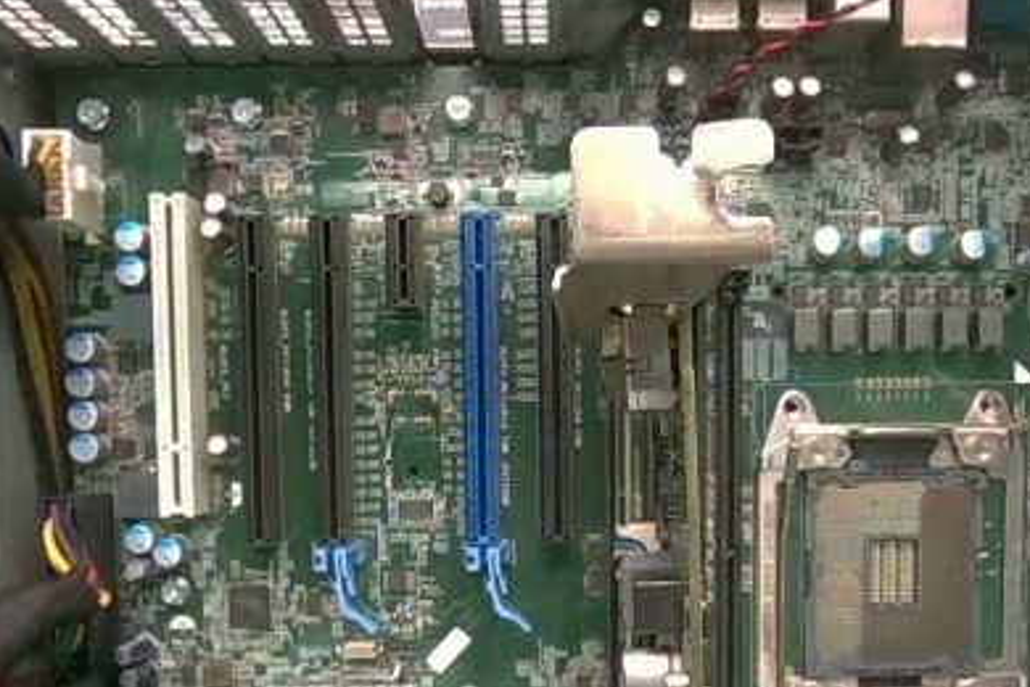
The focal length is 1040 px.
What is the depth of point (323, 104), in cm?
28.4
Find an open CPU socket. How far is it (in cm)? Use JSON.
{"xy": [893, 540], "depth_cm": 29.5}
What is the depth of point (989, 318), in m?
0.29
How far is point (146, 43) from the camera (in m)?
0.27
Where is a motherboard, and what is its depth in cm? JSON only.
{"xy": [402, 609], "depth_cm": 29.3}
